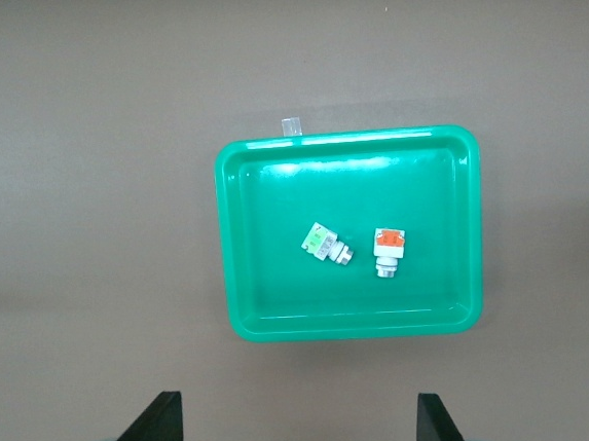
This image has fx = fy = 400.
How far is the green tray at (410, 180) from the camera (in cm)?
50.9
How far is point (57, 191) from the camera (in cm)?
55.1
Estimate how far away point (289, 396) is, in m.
0.573
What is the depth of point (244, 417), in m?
0.582
